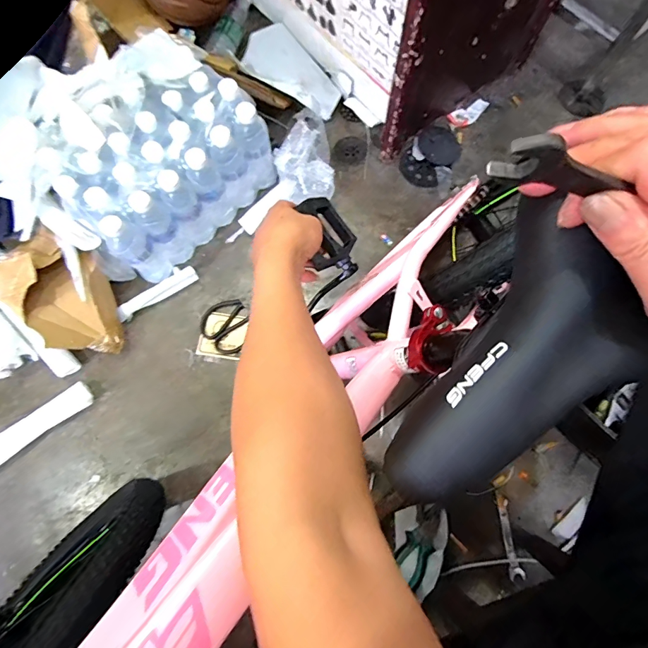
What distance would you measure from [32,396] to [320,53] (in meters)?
0.99

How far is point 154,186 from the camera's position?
0.70 metres

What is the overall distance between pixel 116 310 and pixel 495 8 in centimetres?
94.5

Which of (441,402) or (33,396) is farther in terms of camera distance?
(33,396)

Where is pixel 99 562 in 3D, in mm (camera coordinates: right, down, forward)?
(-243, 258, 438)

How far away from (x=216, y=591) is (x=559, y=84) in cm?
126.6

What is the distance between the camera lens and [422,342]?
0.33m

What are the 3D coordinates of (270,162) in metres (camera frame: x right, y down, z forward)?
(-0.116, -0.345, 0.867)

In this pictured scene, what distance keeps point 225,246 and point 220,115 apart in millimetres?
260

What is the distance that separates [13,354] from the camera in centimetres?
80.3

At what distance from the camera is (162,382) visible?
821 mm

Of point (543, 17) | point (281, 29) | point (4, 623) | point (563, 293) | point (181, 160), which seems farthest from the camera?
point (281, 29)

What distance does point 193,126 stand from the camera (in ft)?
2.40

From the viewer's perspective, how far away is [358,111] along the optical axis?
96.7 cm

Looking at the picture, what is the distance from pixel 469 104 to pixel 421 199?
32.0 centimetres

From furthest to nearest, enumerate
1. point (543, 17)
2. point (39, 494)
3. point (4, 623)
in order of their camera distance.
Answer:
point (543, 17) > point (39, 494) > point (4, 623)

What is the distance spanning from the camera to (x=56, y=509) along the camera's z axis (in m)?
0.76

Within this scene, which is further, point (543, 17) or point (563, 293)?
point (543, 17)

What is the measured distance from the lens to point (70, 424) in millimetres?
801

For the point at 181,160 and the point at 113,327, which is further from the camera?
the point at 113,327

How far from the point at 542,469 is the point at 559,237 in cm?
69.4

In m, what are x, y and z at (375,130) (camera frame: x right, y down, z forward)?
(0.123, -0.457, 0.958)

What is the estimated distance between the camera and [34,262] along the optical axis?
0.77 meters
